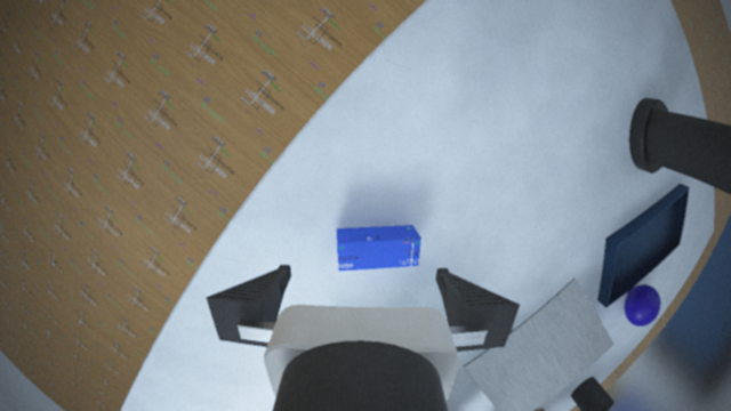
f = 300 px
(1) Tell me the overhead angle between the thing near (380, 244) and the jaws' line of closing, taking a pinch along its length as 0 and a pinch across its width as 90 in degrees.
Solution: ~1 degree.
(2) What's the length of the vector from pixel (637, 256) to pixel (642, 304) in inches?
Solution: ~3 inches.
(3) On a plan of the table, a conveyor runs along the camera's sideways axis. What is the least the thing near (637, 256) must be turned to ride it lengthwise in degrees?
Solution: ~19 degrees.
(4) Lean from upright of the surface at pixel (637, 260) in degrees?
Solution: ~89 degrees.
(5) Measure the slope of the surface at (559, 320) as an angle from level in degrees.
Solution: ~33 degrees.
